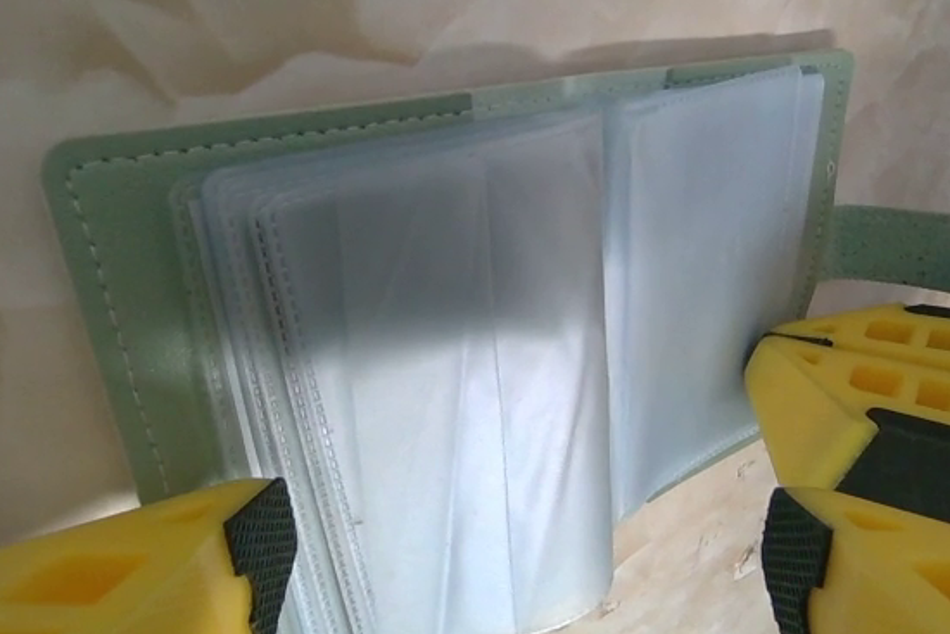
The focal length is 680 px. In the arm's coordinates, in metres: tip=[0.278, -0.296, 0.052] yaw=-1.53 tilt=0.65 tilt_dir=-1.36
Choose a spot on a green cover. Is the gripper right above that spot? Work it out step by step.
Green cover: at (107, 183)
Where the gripper would land: (449, 443)
Gap right in the image ≈ -0.038 m
Gap up in the image ≈ 0.045 m
Image right, in the arm's axes = (cos(yaw), sin(yaw)) = (cos(-1.53), sin(-1.53)) = (0.041, -0.999)
Image up, in the arm's axes = (-sin(yaw), cos(yaw)) = (0.999, 0.041)
Move = gap right * image right + gap up * image up = -0.038 * (0.041, -0.999) + 0.045 * (0.999, 0.041) = (0.043, 0.040) m
New position = tip + move = (0.278, -0.296) + (0.043, 0.040) = (0.321, -0.256) m
Length of the move = sqrt(0.043^2 + 0.040^2) = 0.059 m
Lined up (within 0.02 m)? 0.059 >= 0.02, so no
